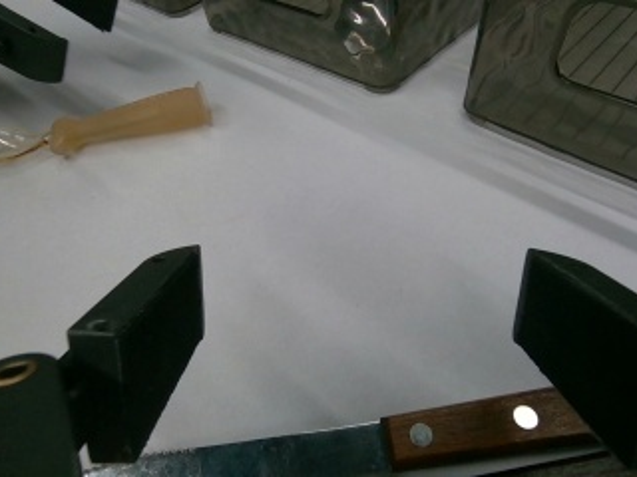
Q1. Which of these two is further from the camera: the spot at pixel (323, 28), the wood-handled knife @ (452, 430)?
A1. the spot at pixel (323, 28)

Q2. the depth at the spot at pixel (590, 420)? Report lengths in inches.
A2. about 3.0 inches

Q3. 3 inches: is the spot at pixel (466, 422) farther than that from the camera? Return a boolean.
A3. true

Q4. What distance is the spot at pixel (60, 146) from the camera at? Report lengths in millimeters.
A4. about 213 millimeters

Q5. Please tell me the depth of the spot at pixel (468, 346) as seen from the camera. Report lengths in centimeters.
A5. about 13.5 centimeters

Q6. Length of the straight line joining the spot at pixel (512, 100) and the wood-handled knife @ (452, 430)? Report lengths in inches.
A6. about 5.3 inches

